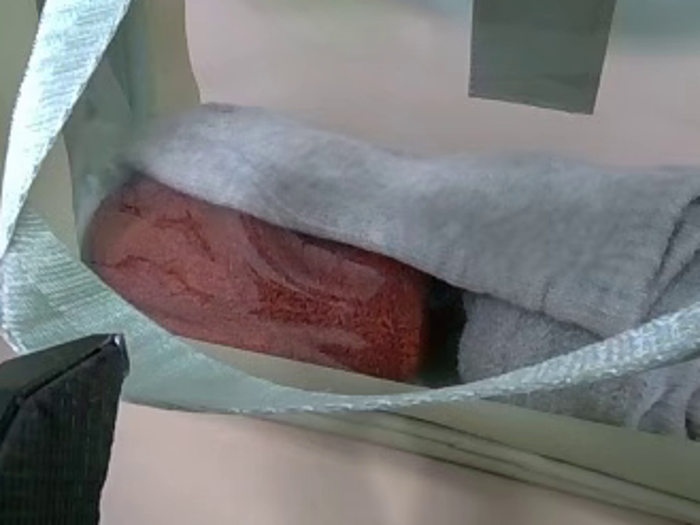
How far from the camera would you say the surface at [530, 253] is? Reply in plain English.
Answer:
The camera is 17.9 cm from the surface at [530, 253].
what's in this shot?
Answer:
A reddish block-like object with dark crack-like marks lies partly under a folded grey cloth, with a pale green strap looping in front and a black part poking in at the lower left.
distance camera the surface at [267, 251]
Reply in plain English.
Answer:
The camera is 19.7 cm from the surface at [267, 251].
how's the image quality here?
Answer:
Soft and a bit smeared, low detail
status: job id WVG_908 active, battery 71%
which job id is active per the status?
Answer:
The active job id is WVG_908.
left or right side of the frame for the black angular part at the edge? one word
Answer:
Left
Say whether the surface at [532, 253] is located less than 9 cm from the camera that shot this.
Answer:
No.
